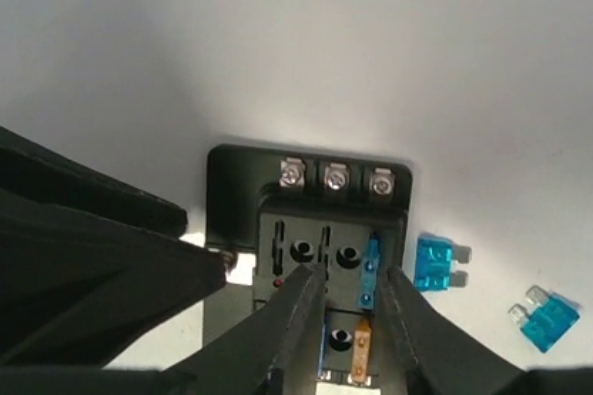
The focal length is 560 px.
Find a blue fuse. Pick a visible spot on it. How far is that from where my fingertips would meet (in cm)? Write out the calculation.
Where the fingertips would meet: pixel (337, 277), depth ≈ 14.9 cm
Blue fuse: pixel (552, 315), depth ≈ 19.3 cm
Ahead = object depth − fingertip depth = 19.3 − 14.9 = 4.4 cm
Right of the fingertips ≈ 7.2 cm
Down from the fingertips ≈ 1.9 cm
Total distance = √(ahead² + right² + down²) = √(4.4² + 7.2² + 1.9²) = 8.6 cm
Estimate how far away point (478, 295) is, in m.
0.196
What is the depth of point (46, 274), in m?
0.135
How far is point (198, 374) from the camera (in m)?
0.076
